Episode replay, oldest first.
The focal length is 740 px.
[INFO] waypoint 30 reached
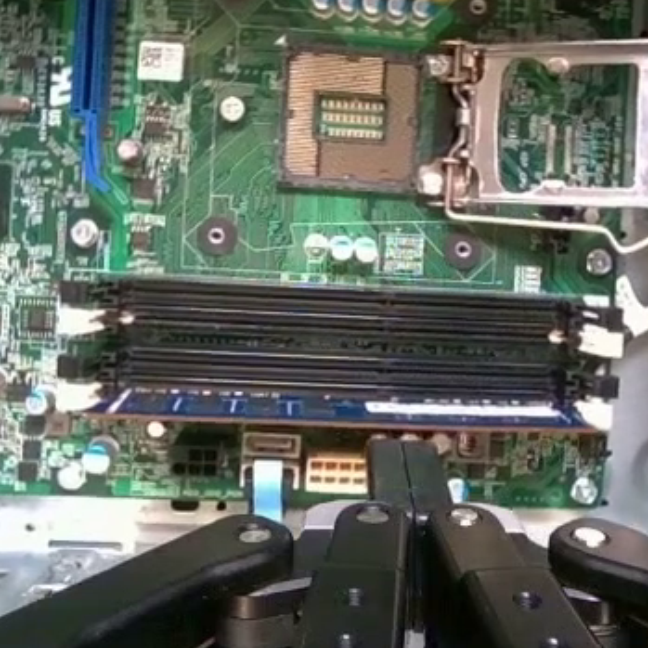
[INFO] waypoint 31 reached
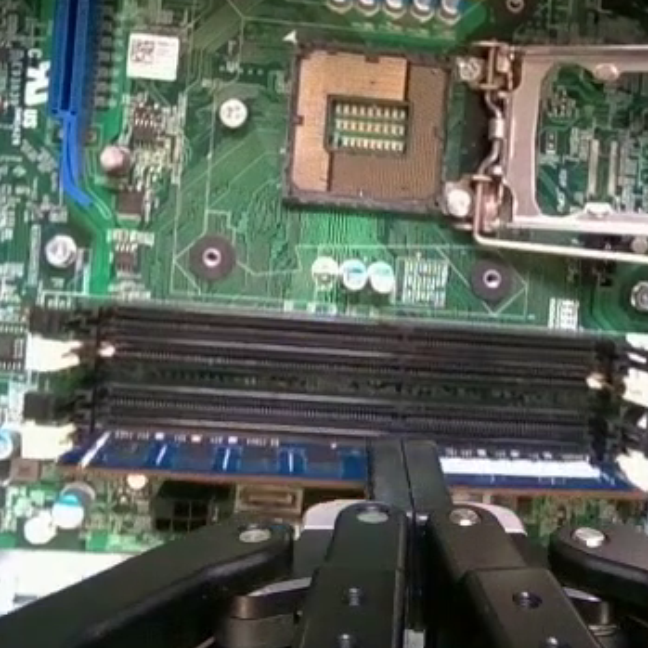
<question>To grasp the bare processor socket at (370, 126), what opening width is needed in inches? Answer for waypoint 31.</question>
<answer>About 1.5 inches, judging by the image.</answer>
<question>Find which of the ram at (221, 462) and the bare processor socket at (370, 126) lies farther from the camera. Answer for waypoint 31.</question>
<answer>the bare processor socket</answer>
